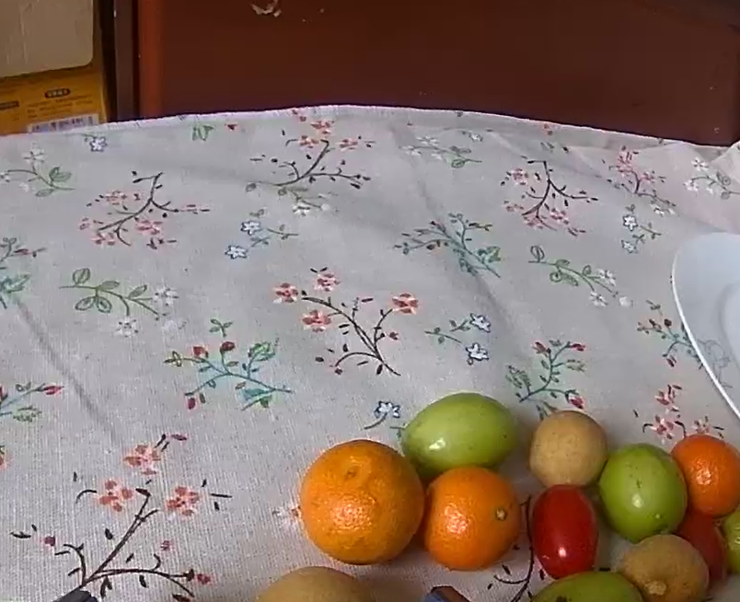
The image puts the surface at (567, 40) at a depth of 15.0 in.
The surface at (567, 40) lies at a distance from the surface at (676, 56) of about 3.4 in.
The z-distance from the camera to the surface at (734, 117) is 17.5 in.
